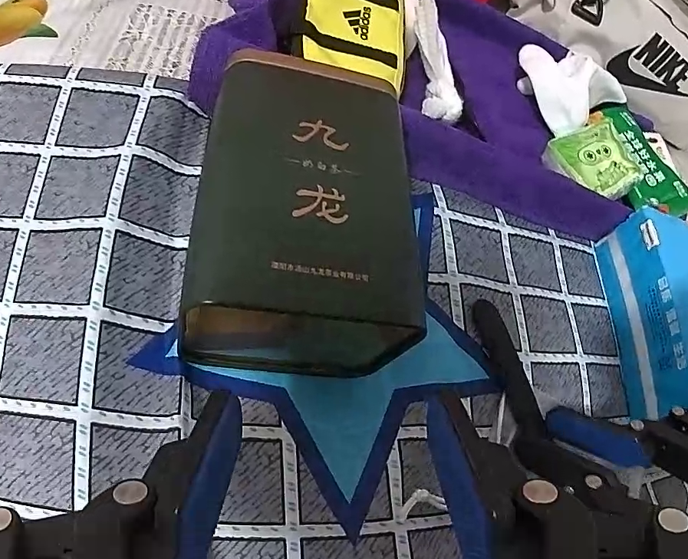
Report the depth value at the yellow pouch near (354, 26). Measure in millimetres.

About 251 mm

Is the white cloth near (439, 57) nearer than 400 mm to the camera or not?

Yes

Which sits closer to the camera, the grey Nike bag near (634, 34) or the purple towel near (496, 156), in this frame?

The purple towel

